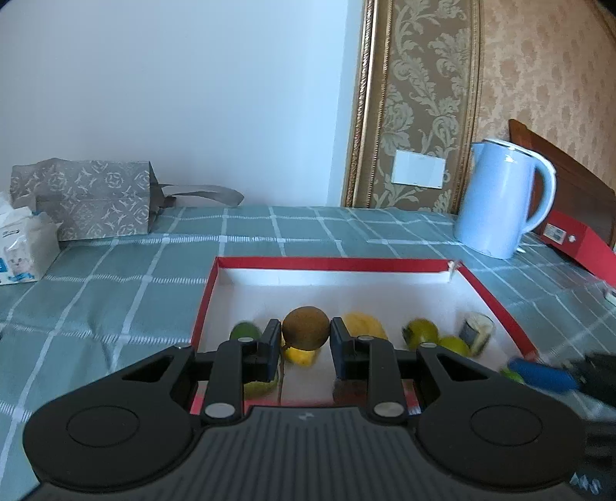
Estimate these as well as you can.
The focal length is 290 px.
Query: how far away is the point at 342,177 from the point at 502,253
Options: 41.8 cm | 19.8 cm | 9.4 cm
Result: 41.8 cm
Query: Depth to the point at 519,92, please.
Options: 154.4 cm | 327.3 cm | 72.8 cm
Result: 72.8 cm
Query: depth from camera for the point at 173,137
Options: 62.5 cm | 95.1 cm
Result: 62.5 cm
Query: I want to know how far the point at 342,177 is from the camera.
Options: 38.4 cm | 69.4 cm | 11.7 cm | 21.2 cm
Result: 69.4 cm
Query: What depth would a depth sensor at the camera report for the point at 119,140?
Options: 97.8 cm | 58.4 cm
Result: 58.4 cm
Query: What is the distance between the camera and the point at 523,301?
Options: 23.3 cm | 35.6 cm | 10.0 cm | 15.3 cm
Result: 35.6 cm
